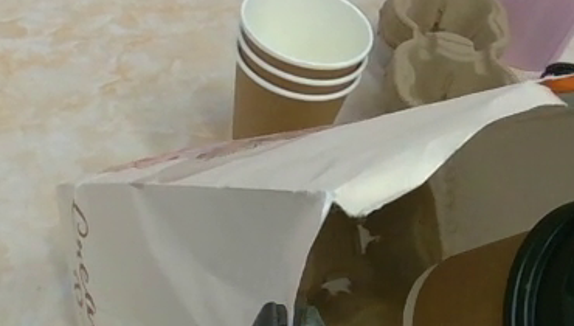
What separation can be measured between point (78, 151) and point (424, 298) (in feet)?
0.97

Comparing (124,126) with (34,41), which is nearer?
(124,126)

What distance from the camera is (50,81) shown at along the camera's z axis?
1.738ft

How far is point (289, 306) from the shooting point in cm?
14.4

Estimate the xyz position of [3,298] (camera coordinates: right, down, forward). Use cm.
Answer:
(-16.6, 8.0, 38.6)

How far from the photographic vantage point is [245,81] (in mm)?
448

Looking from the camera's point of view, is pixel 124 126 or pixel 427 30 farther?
pixel 427 30

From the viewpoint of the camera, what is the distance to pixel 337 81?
43.1 centimetres

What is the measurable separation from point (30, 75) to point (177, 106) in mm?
115

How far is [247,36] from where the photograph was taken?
424mm

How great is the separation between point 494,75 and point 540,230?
348mm

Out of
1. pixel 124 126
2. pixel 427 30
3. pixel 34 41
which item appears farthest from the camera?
pixel 427 30

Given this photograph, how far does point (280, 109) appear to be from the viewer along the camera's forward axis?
1.461ft

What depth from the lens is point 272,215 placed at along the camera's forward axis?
5.75 inches

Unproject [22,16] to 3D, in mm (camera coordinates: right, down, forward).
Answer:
(-222, -122, 579)

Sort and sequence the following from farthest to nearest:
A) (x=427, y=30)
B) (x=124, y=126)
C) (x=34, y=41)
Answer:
(x=427, y=30)
(x=34, y=41)
(x=124, y=126)

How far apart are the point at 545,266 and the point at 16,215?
0.34m

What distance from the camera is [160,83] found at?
55.7 cm

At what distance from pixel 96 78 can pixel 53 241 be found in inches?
6.58

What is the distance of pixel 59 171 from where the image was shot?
46.7 centimetres

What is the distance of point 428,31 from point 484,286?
0.44 metres

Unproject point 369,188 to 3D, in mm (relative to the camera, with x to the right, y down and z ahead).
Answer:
(17, 5, 135)
